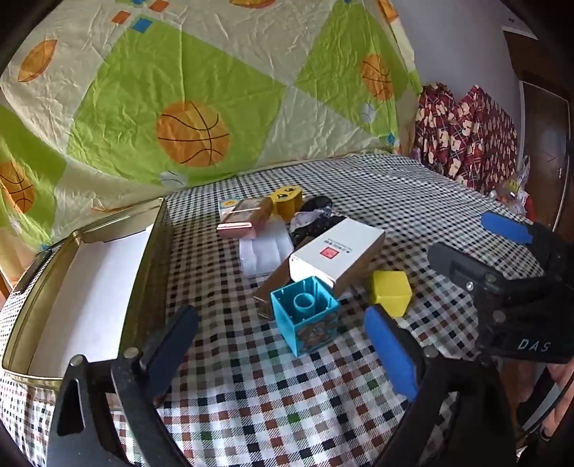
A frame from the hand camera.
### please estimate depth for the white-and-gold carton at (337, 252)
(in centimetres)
18.5 centimetres

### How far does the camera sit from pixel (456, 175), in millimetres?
620 millimetres

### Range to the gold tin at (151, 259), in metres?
0.201 metres

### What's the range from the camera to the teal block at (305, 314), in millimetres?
147 millimetres

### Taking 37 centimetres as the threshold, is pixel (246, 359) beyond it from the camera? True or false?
false

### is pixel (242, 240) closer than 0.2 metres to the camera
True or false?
false

